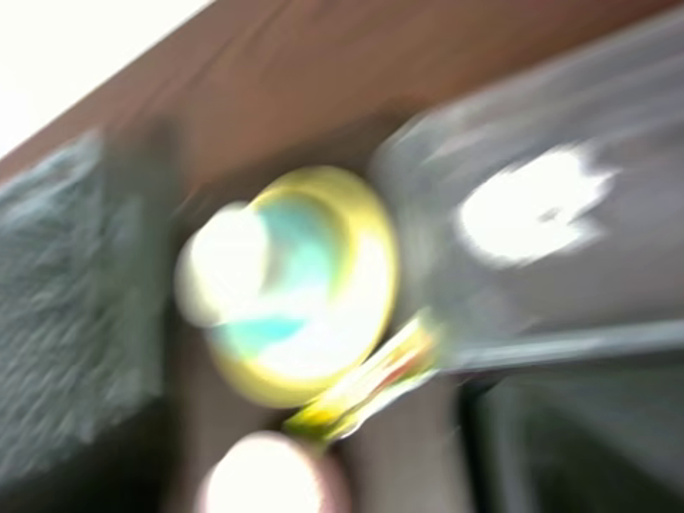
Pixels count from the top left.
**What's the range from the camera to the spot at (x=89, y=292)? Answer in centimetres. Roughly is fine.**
Around 45 cm

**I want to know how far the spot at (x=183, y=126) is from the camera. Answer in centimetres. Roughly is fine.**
Around 55 cm

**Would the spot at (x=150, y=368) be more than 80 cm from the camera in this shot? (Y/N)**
N

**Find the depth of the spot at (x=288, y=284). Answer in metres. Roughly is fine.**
Around 0.34 m

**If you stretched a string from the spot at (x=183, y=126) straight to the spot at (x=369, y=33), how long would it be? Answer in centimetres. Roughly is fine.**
Around 26 cm

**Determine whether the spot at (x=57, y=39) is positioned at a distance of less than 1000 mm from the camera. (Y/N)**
Y

